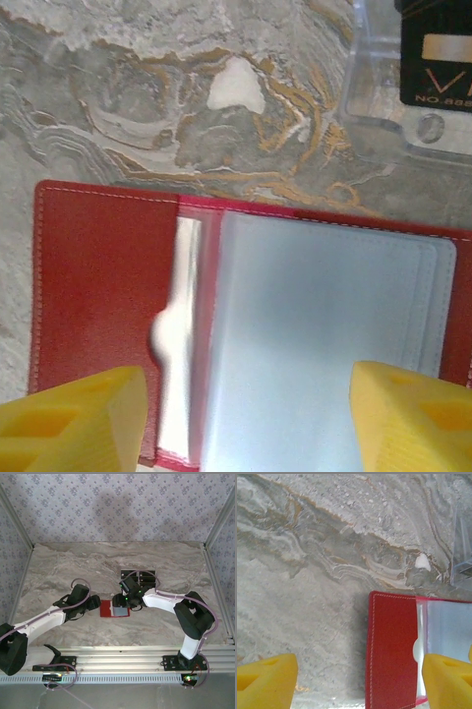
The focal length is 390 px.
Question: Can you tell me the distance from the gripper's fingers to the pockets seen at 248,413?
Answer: 49 millimetres.

